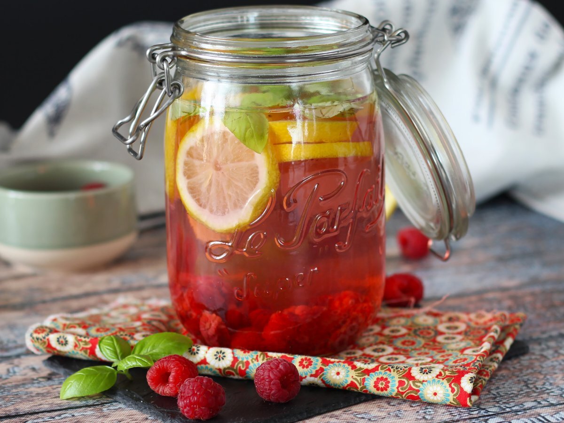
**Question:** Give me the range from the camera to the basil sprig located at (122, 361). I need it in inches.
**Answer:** 21.6 inches

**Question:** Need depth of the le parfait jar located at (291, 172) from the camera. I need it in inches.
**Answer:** 20.9 inches

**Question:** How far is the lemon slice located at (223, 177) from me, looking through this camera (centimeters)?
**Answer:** 53.4 centimeters

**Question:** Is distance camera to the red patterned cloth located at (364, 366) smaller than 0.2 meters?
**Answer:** nope

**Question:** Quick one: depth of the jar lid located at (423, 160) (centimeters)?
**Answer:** 57.2 centimeters

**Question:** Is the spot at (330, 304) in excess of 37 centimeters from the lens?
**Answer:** yep

